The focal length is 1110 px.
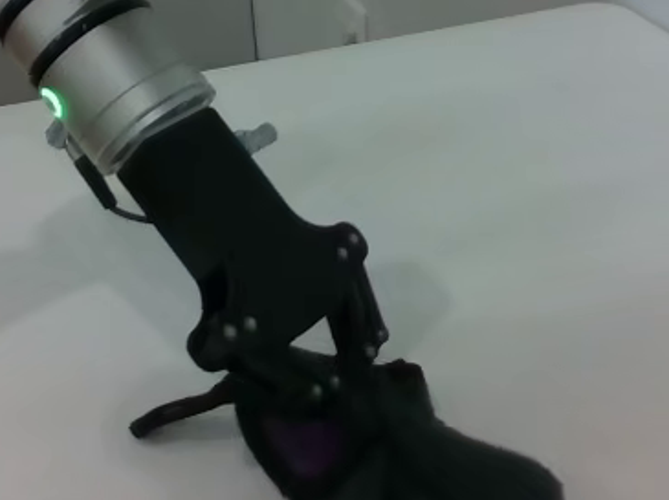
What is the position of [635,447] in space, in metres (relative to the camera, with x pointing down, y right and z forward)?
(0.079, 0.121, 0.456)

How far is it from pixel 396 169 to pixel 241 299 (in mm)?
266

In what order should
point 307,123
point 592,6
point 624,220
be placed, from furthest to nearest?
point 592,6 > point 307,123 > point 624,220

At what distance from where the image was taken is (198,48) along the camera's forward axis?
7.296 ft

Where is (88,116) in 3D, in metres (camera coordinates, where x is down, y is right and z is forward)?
(-0.049, -0.090, 0.402)

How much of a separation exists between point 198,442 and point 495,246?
0.20 metres

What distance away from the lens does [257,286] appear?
0.40 meters

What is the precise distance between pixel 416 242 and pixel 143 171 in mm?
211

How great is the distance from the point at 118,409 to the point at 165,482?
5.1 centimetres

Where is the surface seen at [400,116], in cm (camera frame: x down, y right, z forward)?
(-8.4, 4.1, 69.3)

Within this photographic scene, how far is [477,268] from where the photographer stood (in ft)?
1.84

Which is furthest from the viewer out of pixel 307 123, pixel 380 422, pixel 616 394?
pixel 307 123

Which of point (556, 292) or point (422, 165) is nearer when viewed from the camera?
point (556, 292)

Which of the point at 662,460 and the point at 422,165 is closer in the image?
the point at 662,460

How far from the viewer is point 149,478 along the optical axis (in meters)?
0.45

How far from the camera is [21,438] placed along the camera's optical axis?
0.47 meters

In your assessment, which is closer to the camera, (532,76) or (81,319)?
(81,319)

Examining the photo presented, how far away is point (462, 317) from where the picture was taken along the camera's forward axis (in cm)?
52.8

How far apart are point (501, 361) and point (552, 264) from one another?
3.24 inches

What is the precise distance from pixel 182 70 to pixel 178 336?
154mm

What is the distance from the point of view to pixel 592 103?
2.308 feet

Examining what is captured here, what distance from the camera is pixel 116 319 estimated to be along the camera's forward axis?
53.1cm

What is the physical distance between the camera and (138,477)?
44.6 cm
